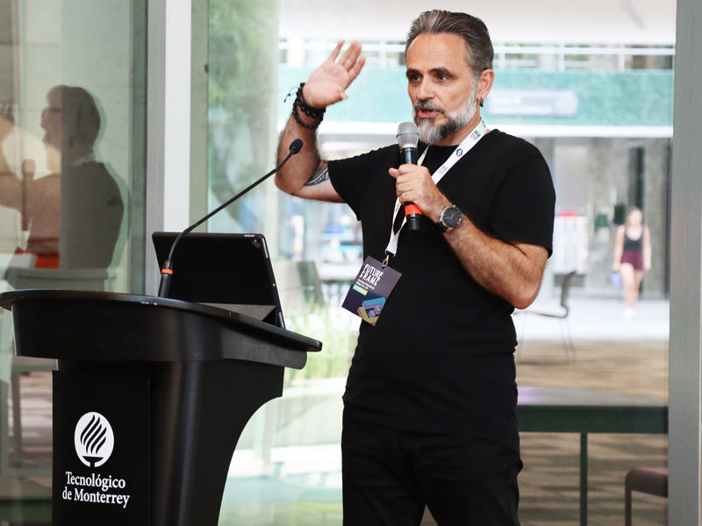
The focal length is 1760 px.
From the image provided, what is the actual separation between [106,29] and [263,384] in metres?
2.94

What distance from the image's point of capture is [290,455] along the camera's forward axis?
6280mm

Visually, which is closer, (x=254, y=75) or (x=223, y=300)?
(x=223, y=300)

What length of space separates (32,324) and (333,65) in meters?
1.28

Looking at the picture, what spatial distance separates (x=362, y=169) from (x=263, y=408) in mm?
2321

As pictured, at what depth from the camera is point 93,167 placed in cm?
575

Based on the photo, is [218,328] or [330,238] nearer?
[218,328]

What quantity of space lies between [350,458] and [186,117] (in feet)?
7.96

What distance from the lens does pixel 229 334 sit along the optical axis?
2.80m

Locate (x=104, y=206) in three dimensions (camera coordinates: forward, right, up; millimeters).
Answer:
(5775, -808, 186)

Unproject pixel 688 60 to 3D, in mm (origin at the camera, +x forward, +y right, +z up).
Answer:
(5320, 1018, 613)

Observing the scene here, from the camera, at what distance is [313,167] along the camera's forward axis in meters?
4.07

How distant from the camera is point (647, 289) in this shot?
5652 mm

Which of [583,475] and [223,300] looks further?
[583,475]

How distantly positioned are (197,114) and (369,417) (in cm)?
262

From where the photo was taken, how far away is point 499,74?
5957 mm

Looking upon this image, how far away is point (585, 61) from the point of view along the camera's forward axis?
593cm

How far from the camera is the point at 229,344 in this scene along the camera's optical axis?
110 inches

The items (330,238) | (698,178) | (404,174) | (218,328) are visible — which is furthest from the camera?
(330,238)

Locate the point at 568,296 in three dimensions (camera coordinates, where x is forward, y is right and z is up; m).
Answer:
(6.10, 0.75, -0.12)

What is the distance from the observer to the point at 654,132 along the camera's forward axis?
568 cm

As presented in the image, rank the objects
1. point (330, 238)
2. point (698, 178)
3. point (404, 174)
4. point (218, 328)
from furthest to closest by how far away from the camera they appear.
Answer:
point (330, 238) > point (698, 178) > point (404, 174) > point (218, 328)

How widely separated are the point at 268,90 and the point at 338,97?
7.71 feet
